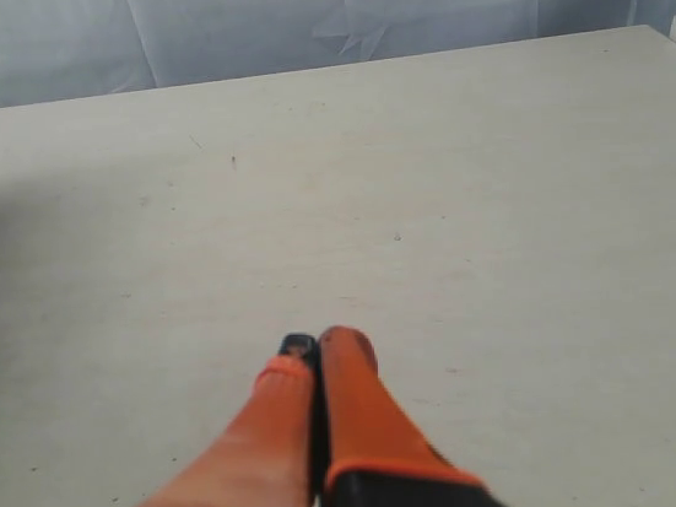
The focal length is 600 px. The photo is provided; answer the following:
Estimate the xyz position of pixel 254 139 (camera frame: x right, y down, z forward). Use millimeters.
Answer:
(-77, -105, 550)

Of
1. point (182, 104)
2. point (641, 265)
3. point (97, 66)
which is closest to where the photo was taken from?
point (641, 265)

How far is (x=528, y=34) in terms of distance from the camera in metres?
0.70

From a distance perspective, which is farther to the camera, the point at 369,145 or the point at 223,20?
the point at 223,20

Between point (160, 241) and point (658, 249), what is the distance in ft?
1.11

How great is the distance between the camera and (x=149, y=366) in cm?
35.6

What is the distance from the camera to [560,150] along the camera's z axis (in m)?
0.48

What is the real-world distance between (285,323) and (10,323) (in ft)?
0.60

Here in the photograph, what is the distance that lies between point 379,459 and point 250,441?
1.6cm

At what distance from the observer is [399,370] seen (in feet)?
1.11

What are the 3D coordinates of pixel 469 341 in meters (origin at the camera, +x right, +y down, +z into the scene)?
(0.074, 0.049, 0.347)

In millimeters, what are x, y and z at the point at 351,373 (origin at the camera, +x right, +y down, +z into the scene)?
(2, 19, 98)

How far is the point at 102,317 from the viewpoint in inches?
15.42

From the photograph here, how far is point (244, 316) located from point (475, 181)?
20.6cm

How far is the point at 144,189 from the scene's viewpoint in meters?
0.50

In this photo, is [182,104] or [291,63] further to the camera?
[291,63]

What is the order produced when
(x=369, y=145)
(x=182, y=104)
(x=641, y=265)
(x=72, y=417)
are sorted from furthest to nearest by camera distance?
(x=182, y=104)
(x=369, y=145)
(x=641, y=265)
(x=72, y=417)

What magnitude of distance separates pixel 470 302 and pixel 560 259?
0.07 metres

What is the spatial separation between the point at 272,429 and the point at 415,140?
45.8 cm

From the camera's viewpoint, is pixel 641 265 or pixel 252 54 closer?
pixel 641 265

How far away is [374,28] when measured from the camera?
0.69 meters

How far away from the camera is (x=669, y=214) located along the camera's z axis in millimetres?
410

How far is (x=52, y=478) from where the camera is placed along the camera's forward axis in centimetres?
30.6
